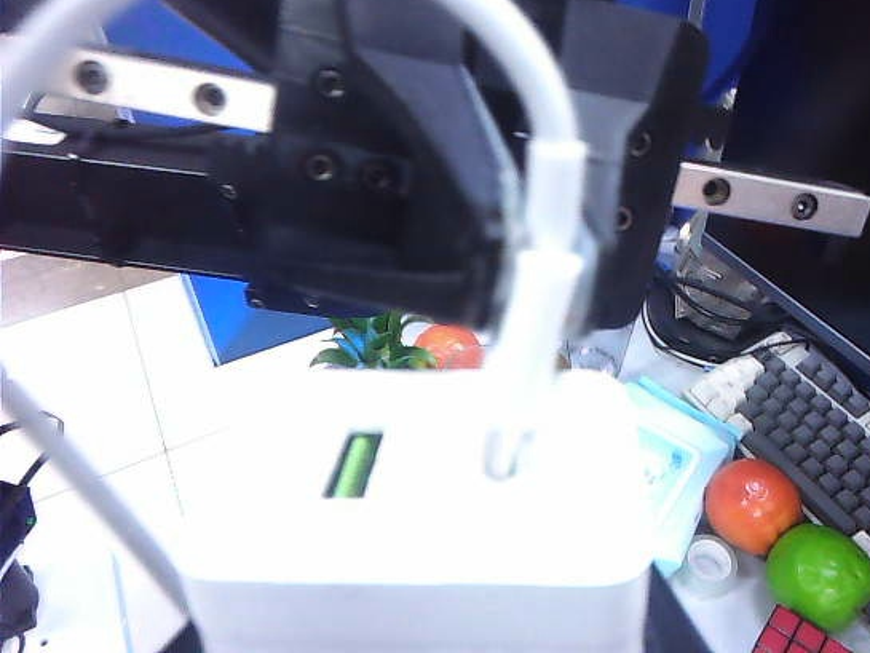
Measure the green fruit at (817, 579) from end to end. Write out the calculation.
Physical span: about 6.9 cm
Edges: (798, 612), (844, 535)
Span in pixels = sqrt((844 - 798)^2 + (612 - 535)^2) = 90 px
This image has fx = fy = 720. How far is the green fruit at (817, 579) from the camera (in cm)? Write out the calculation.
Distance from the camera = focal length * physical span / span in pixels = 720 * 6.9 / 90 = 55.2 cm
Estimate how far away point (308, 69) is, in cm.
13.6
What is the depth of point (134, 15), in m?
0.56
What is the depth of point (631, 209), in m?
0.15
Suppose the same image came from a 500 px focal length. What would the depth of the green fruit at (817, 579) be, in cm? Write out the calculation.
Distance from the camera = focal length * physical span / span in pixels = 500 * 6.9 / 90 = 38.3 cm
